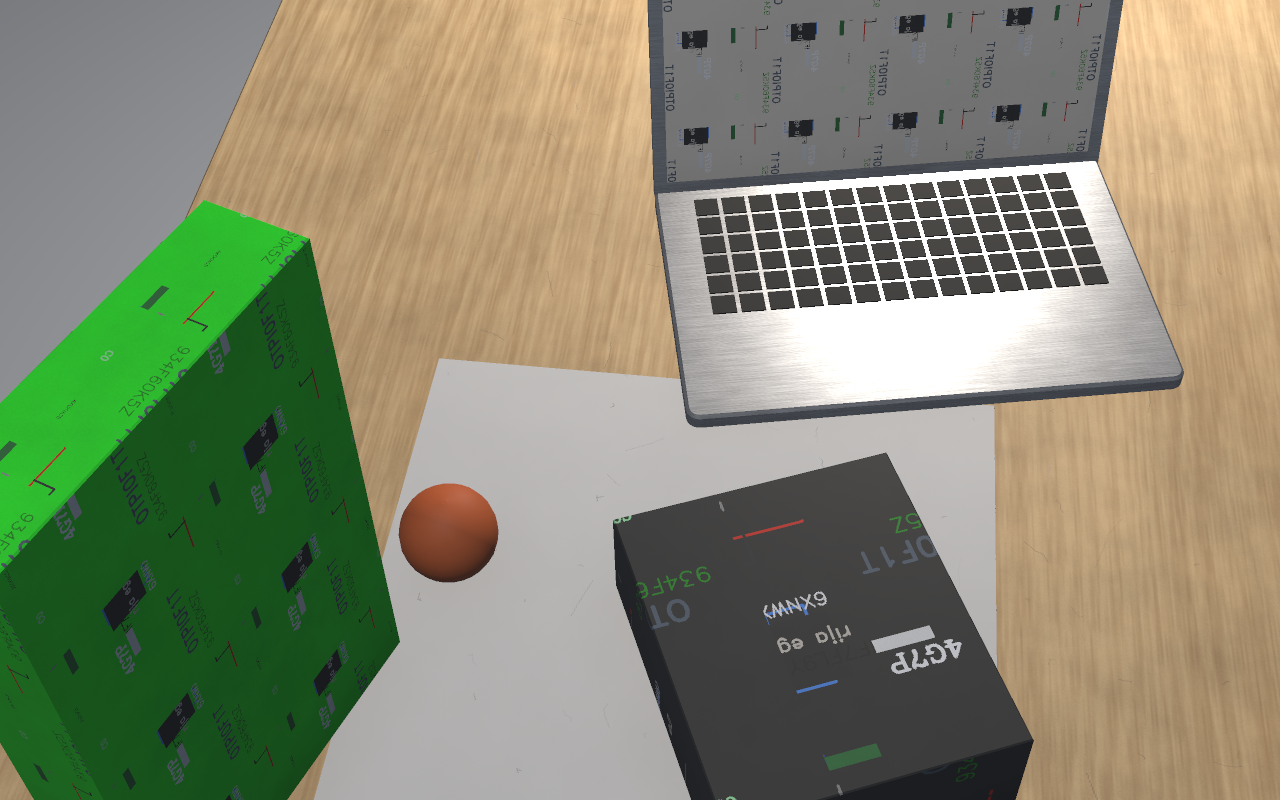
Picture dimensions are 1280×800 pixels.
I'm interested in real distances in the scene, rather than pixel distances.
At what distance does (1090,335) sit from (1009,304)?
5.6 centimetres

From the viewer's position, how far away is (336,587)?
0.86 metres

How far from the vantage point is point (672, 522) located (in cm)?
92.7

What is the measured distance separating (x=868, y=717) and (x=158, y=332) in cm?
39.5

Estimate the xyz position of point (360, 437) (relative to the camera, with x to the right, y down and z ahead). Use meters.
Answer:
(-0.175, 0.023, 1.055)

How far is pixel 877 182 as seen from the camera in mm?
1186

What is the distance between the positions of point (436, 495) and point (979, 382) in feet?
1.15

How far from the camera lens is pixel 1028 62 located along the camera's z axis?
1143 mm

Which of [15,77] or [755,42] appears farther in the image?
[15,77]

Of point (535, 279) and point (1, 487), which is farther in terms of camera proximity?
point (535, 279)

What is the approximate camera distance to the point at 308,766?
35.40 inches

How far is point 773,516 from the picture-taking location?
3.046ft

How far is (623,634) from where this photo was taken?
95.5 cm

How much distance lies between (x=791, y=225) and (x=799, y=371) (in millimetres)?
134

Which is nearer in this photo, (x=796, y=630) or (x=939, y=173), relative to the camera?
(x=796, y=630)

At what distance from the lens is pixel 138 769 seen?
0.74m

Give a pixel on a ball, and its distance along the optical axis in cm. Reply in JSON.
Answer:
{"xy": [448, 532], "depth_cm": 94.1}

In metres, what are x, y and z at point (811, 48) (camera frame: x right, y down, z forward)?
(0.114, -0.233, 1.122)
